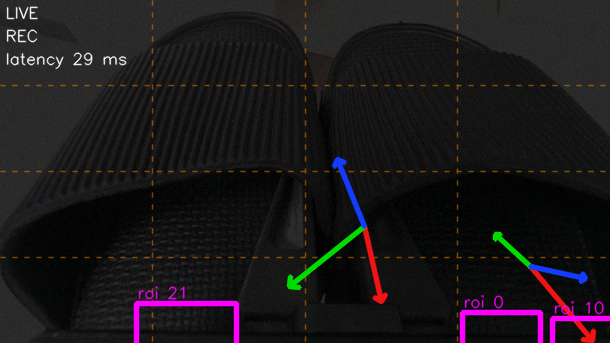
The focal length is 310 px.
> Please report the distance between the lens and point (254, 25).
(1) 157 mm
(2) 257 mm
(1)
